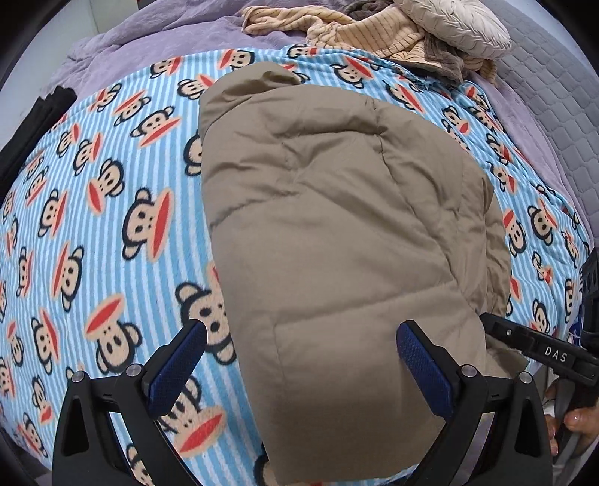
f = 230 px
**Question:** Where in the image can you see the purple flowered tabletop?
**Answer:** I don't see any purple flowered tabletop in this image.

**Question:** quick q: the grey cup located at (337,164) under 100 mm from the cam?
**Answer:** This image doesn't seem to have a grey cup in it.

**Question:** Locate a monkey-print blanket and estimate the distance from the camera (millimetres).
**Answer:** (112,224), 198 mm

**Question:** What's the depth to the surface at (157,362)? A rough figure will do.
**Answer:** 66 mm.

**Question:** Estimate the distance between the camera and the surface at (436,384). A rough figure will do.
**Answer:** 63 mm.

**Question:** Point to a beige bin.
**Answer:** I can't find the beige bin in this picture.

